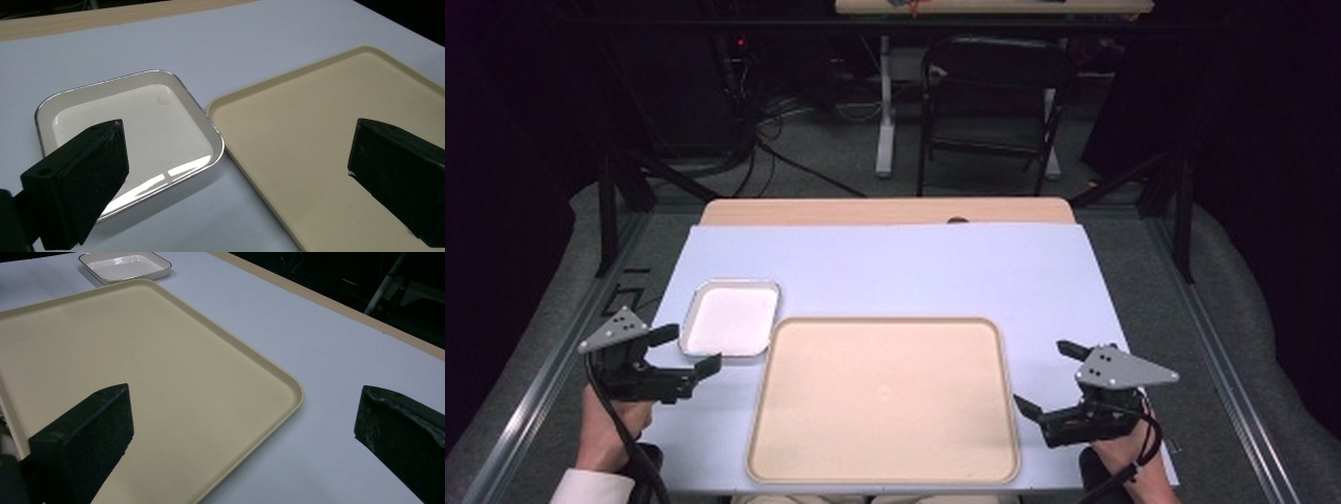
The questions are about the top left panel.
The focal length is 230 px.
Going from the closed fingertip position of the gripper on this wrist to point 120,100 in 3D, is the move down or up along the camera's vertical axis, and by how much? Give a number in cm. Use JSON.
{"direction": "up", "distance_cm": 3.2}

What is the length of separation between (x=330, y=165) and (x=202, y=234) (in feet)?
0.506

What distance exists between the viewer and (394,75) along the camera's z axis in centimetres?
39.1

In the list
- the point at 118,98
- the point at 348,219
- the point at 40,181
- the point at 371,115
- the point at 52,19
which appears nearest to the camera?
the point at 40,181

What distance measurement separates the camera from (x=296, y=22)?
464 millimetres

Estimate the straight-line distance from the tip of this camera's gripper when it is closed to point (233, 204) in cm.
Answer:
11.7

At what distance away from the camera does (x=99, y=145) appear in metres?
0.073

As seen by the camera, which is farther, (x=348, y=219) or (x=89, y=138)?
(x=348, y=219)

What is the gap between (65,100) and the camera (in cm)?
24.3

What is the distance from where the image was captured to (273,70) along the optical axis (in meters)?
0.347

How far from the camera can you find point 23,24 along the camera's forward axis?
330 mm

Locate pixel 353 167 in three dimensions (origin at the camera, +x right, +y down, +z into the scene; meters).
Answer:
(0.051, 0.016, 0.088)

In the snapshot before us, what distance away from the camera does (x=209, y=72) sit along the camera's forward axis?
1.050 feet

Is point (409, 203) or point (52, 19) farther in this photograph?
point (52, 19)

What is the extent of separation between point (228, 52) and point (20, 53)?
0.276m

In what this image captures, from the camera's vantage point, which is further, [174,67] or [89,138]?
[174,67]

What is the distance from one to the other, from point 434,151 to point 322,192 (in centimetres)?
17.4

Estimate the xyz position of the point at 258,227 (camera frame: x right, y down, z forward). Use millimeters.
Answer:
(31, 88, 197)

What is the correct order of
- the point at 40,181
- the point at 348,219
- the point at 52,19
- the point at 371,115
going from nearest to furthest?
the point at 40,181
the point at 348,219
the point at 371,115
the point at 52,19

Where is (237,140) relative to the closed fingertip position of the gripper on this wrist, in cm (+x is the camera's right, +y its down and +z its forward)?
(0.7, 1.3, 13.8)

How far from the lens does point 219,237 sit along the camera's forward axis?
187 mm

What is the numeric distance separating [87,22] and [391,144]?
42.5 cm

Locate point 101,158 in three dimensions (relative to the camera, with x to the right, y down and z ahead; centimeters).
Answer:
(-4.0, 1.0, 7.4)

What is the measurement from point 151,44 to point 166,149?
0.188m

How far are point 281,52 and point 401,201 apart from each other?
0.346 meters

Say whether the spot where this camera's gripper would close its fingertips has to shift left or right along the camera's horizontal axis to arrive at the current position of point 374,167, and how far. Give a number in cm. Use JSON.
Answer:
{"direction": "right", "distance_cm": 4.3}

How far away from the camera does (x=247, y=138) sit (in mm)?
252
